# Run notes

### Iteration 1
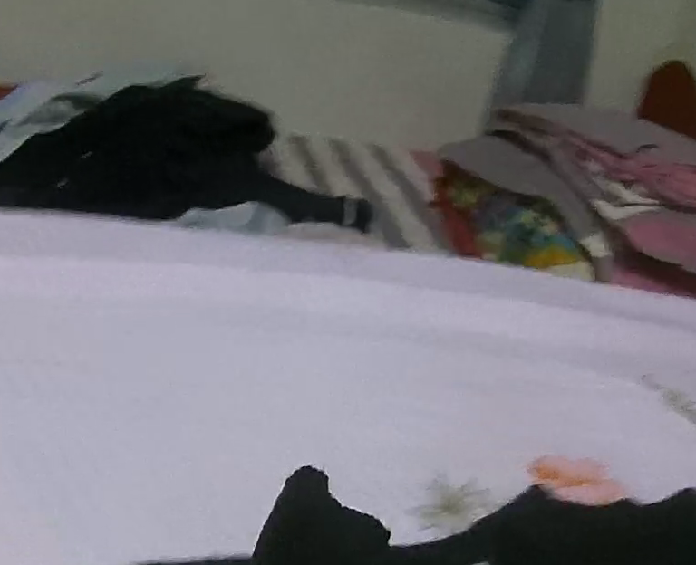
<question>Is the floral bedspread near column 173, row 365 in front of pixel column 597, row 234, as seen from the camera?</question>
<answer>yep</answer>
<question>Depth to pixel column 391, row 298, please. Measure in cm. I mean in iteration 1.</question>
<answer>around 39.6 centimetres</answer>
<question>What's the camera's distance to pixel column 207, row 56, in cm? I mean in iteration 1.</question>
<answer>around 165.4 centimetres</answer>

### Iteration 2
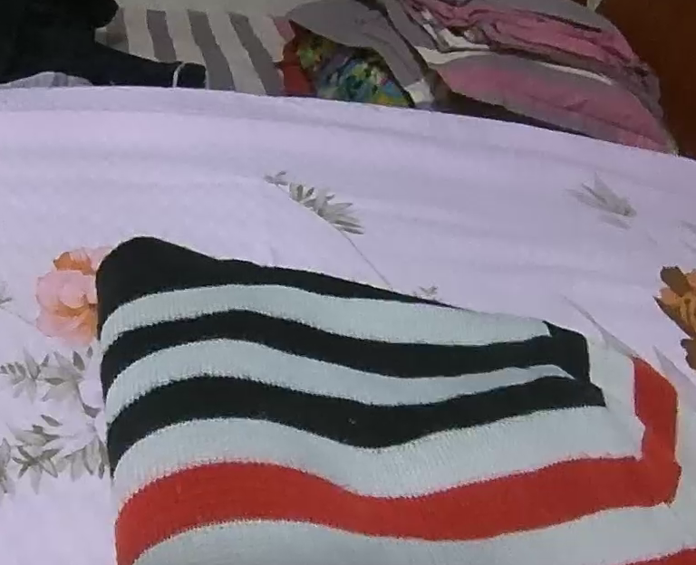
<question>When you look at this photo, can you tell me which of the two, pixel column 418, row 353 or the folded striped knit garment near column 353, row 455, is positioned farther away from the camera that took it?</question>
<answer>pixel column 418, row 353</answer>
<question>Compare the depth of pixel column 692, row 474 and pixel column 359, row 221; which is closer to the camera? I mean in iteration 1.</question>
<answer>pixel column 692, row 474</answer>
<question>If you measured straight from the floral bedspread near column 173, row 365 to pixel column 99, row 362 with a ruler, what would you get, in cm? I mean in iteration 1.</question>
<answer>around 3.4 centimetres</answer>
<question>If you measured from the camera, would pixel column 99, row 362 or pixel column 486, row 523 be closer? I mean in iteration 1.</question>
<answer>pixel column 486, row 523</answer>
